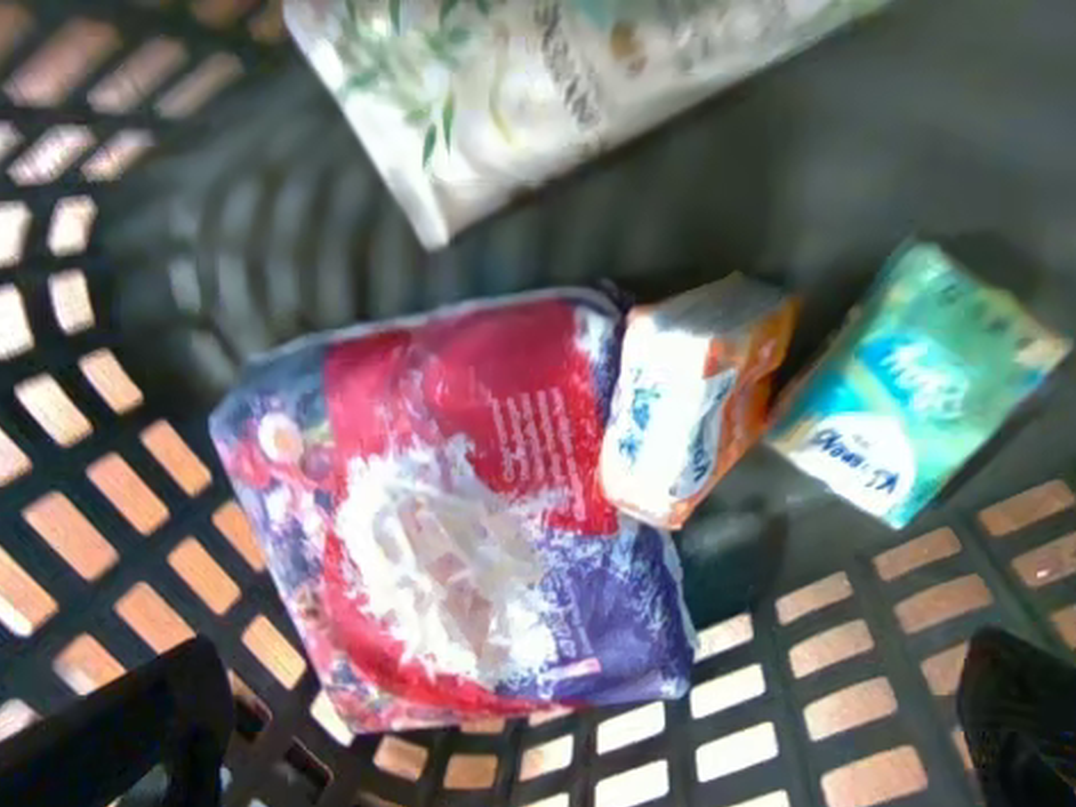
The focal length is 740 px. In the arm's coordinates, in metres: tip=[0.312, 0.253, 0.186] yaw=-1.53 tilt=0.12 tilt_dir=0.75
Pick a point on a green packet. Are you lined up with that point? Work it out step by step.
Green packet: pixel (910, 389)
Spot straight below the gripper: (627, 423)
Error right in the image ≈ 0.078 m
Error up in the image ≈ -0.003 m
Image right, in the arm's axes = (cos(yaw), sin(yaw)) = (cos(-1.53), sin(-1.53)) = (0.041, -0.999)
Image up, in the arm's axes = (-sin(yaw), cos(yaw)) = (0.999, 0.041)
Move = error right × image right + error up × image up = 0.078 × (0.041, -0.999) + (-0.003) × (0.999, 0.041) = (0.000, -0.078) m
New position = tip + move = (0.312, 0.253) + (0.000, -0.078) = (0.312, 0.175) m
Length of the move = √(0.000² + (-0.078)²) = 0.078 m
Lined up (within 0.02 m)? 0.078 ≥ 0.02, so no
